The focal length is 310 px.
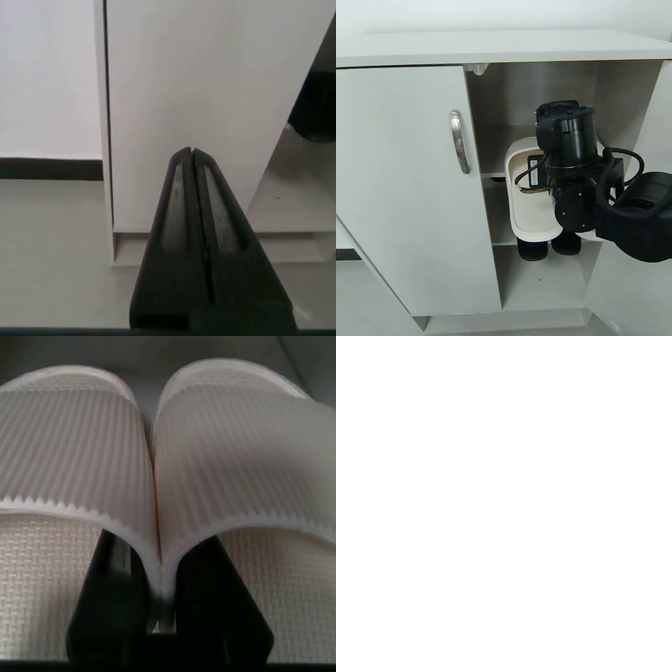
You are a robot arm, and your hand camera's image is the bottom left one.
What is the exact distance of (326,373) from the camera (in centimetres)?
29.8

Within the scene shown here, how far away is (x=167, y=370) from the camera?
317 millimetres

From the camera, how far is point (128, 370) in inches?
12.36

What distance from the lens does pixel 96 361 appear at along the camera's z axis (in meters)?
0.30
